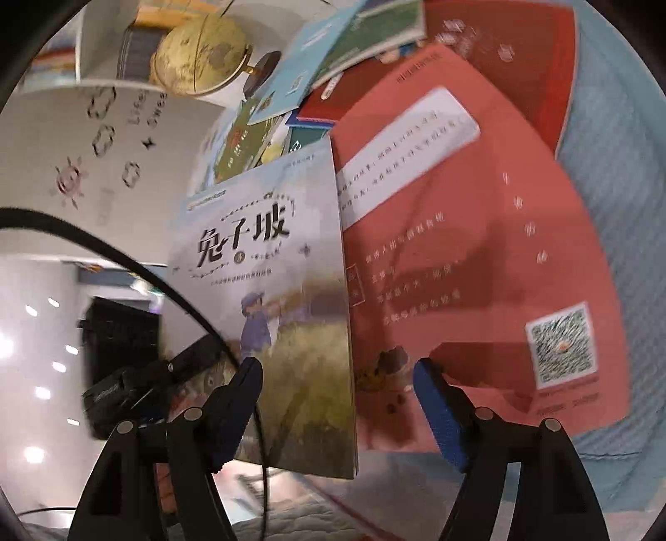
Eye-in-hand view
**the spot at pixel (169, 125) vs the spot at pixel (264, 210), which is further away**
spot at pixel (169, 125)

**Out of the pale book at (271, 300) and the spot at pixel (525, 285), which is closer in?**
spot at pixel (525, 285)

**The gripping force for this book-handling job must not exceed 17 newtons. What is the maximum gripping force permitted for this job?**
17 newtons

**Can you tell if the spot at pixel (264, 172) is closer to the camera than the spot at pixel (136, 222)?**
Yes.

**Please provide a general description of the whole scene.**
Several illustrated books with Chinese text lie together on a surface beside a light blue cloth, viewed through a wide-angle lens. A small globe and more books are visible towards the upper left, near a wall bearing drawings. Dark gripper fingers and a black cable appear in the foreground.

**How far from the camera would you say the red book at (470, 250) is, in inches? Just the number.**
4.2

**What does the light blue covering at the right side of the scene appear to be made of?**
Fabric

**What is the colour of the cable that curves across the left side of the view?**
The cable is black.

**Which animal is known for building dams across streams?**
The beaver

